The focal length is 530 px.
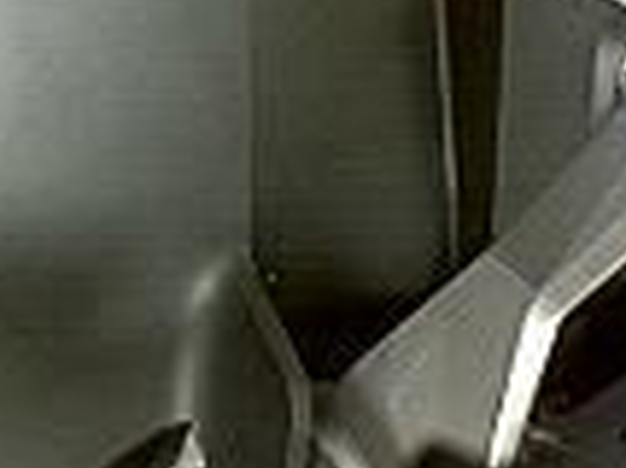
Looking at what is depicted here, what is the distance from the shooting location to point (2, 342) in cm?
18.0

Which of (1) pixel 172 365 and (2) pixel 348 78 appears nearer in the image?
(1) pixel 172 365

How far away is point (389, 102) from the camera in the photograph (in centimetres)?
33.9

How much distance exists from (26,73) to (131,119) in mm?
40

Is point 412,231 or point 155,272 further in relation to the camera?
point 412,231

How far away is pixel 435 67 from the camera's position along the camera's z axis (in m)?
0.359

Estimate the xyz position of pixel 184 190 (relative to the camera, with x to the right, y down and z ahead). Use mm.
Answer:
(-54, -19, 218)

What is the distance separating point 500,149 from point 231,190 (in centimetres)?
21.1

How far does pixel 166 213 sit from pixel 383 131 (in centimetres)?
17.2

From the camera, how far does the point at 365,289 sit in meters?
0.352

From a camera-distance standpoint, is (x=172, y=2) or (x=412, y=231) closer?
(x=172, y=2)

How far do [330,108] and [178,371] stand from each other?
6.85 inches

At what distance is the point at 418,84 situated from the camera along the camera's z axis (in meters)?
0.351

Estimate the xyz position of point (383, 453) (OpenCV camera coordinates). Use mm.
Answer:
(27, 85, 205)

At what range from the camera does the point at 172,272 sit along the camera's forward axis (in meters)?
0.219

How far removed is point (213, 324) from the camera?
224mm

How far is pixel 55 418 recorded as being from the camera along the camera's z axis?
0.642 feet

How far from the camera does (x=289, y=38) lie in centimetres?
28.8

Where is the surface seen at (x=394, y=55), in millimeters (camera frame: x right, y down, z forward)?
(50, -111, 335)

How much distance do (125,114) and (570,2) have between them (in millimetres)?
337

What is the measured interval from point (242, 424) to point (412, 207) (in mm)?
203
